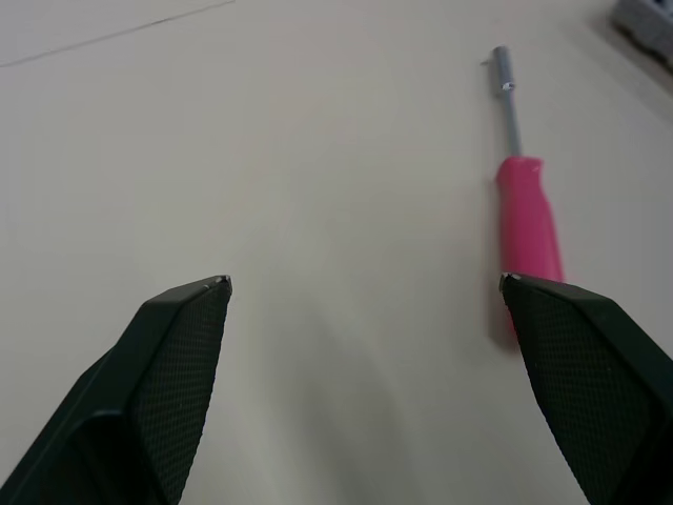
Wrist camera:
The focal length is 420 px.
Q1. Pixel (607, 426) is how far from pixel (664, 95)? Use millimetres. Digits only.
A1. 239

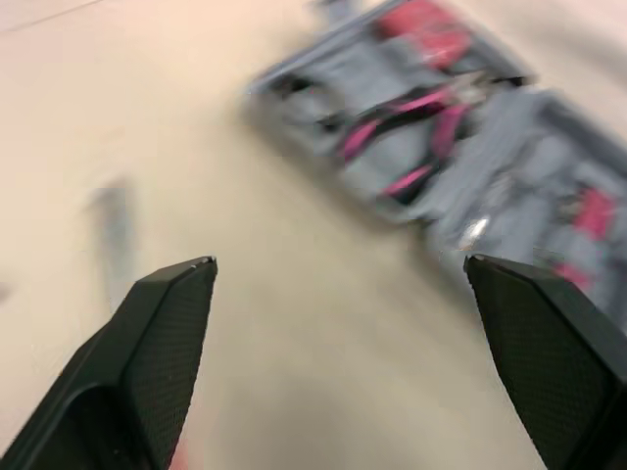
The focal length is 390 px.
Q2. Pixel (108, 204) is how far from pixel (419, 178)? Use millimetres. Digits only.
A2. 164

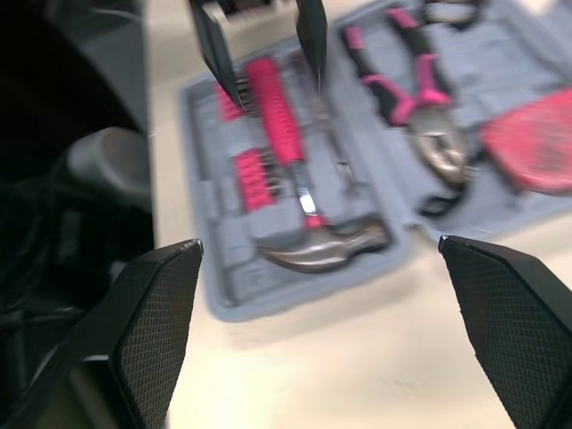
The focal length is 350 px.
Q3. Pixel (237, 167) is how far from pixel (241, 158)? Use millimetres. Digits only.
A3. 7

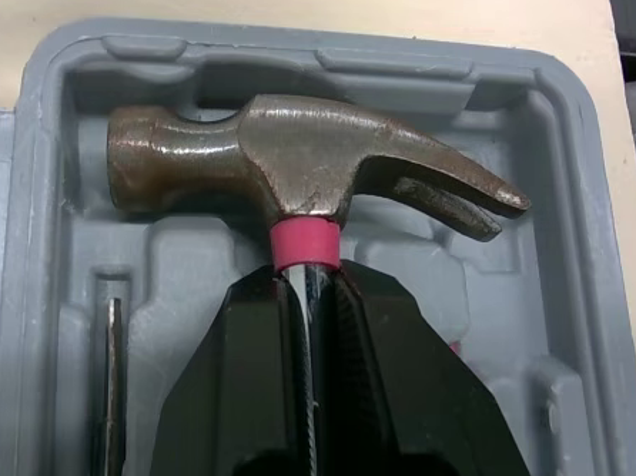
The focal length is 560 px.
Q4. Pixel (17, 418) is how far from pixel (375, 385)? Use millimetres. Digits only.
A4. 65

